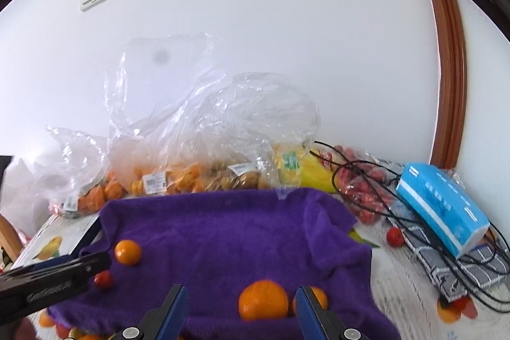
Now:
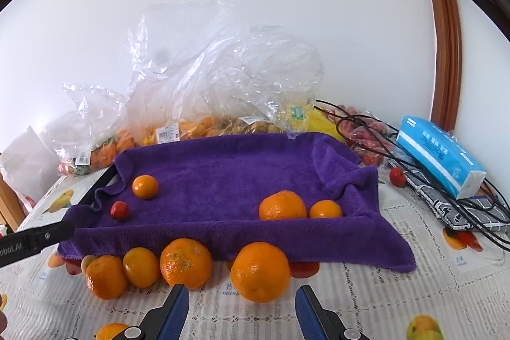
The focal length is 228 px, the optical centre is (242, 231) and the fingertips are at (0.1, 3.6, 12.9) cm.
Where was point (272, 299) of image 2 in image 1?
out of view
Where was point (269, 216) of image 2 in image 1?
[249, 312]
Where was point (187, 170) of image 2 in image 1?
[172, 231]
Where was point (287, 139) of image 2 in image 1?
[277, 199]
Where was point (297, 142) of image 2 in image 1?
[289, 201]
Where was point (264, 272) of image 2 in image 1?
out of view
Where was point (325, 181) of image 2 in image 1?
[315, 255]
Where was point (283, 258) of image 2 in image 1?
out of view
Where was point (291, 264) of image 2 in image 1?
out of view
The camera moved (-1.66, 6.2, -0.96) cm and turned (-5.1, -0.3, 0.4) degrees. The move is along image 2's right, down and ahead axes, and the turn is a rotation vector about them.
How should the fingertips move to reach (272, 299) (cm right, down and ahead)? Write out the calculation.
Same point in image 1: out of view, so can't triangulate
Depth ~ 15.7 cm
Right of the camera ~ 2.2 cm
Down from the camera ~ 4.9 cm
From the fingertips = (right, down, depth) - fingertips = (2.2, 4.9, 15.7) - (0.1, 3.6, 12.9) = (2.1, 1.3, 2.8) cm
Would closing now pinch that exact spot? no
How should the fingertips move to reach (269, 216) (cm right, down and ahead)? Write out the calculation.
Same point in image 1: (249, 312)
Lens distortion: small
Without the rotation = (249, 312) rotated by (5.1, 0.3, -0.4) degrees = (250, 290)
Shift in y = 290 - 216 = 74 px
Pixels from centre = 290 - 231 = 59 px
Depth = (focal length * move down - pixels from centre * move ahead) / shift = (228 * 6.2 - 59 * (-0.96)) / 74 = (1413.6 - (-56.64)) / 74 = 1470.24 / 74 = 19.9 cm
Right of the camera = (x - centre x) * depth / focal length = (269 - 242) * 19.9 / 228 = 2.4 cm
Down from the camera = (y - centre y) * depth / focal length = (216 - 231) * 19.9 / 228 = -1.3 cm
From the fingertips = (right, down, depth) - fingertips = (2.4, -1.3, 19.9) - (0.1, 3.6, 12.9) = (2.3, -4.9, 7.0) cm
Would closing now pinch that exact spot? no
